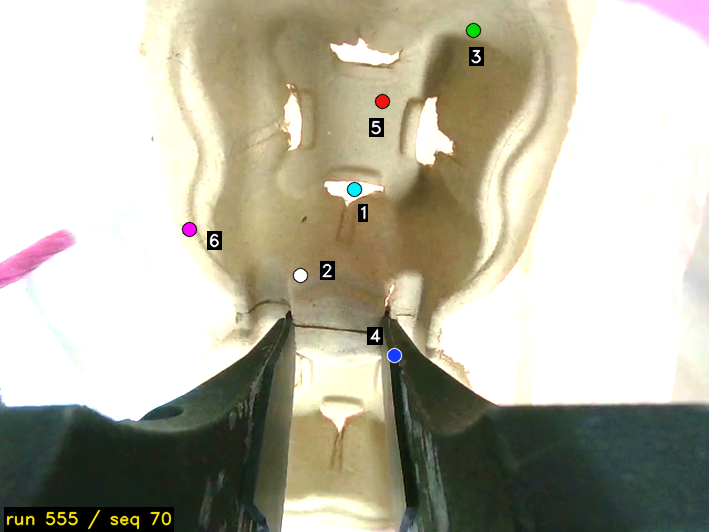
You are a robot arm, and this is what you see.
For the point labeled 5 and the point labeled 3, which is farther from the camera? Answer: The point labeled 5 is further.
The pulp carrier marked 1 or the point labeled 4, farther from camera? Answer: It would be the pulp carrier marked 1.
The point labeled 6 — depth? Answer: About 5.2 inches from the camera.
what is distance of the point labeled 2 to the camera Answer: The camera is 5.5 inches from the point labeled 2.
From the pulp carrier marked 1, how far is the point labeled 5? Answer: It's about 1.3 inches.
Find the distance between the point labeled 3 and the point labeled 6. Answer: I get 3.8 inches.
